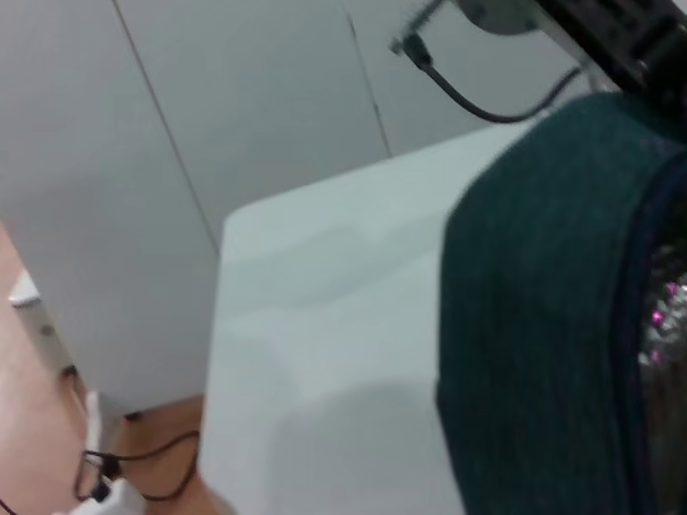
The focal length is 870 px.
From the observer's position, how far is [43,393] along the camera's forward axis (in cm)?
218.1

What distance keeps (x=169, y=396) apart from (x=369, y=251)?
1268mm

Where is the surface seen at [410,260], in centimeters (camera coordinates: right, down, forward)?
(4.6, 0.2, 59.5)

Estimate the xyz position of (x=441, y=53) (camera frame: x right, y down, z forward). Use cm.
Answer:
(15.7, -32.9, 139.4)

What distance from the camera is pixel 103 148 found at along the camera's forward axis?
4.956ft

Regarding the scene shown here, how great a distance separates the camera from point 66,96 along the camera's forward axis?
1464mm

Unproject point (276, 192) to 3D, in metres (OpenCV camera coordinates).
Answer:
(-0.120, -0.115, 1.534)

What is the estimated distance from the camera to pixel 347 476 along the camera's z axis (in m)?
0.408

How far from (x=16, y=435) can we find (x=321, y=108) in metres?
1.142

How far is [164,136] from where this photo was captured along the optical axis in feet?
4.899

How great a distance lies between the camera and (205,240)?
1.598m

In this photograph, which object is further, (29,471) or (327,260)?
(29,471)

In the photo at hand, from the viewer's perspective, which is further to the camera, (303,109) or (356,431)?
(303,109)

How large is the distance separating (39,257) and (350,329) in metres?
1.244

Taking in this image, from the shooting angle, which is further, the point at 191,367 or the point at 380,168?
the point at 191,367

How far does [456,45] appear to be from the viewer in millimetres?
1385

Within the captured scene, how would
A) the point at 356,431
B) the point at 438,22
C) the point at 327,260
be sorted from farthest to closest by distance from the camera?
1. the point at 438,22
2. the point at 327,260
3. the point at 356,431

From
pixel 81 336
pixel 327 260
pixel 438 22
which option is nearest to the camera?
pixel 327 260

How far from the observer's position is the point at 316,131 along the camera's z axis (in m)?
1.473

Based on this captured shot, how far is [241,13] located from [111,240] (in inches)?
19.78

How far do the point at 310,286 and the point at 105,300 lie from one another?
1.166 m

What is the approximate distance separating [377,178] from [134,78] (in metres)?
0.817

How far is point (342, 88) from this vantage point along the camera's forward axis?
56.40 inches
